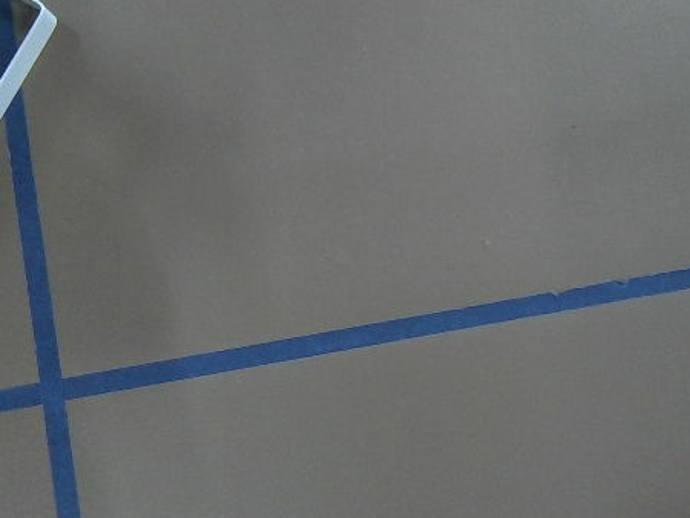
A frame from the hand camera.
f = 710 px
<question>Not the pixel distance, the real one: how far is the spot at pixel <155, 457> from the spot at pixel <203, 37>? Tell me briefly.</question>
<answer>About 7.7 inches.</answer>
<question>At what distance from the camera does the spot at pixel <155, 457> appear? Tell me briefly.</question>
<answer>12.8 inches from the camera.</answer>
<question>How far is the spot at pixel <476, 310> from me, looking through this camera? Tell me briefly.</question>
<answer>Close to 12.9 inches.</answer>
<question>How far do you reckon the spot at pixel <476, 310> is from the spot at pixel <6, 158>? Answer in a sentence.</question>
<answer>It comes to 9.0 inches.</answer>
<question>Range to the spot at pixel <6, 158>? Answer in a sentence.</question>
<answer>That's 13.4 inches.</answer>
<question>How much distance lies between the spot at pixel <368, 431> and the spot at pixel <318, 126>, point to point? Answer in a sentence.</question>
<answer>It comes to 5.7 inches.</answer>
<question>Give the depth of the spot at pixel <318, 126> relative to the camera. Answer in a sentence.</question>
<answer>The depth is 13.3 inches.</answer>
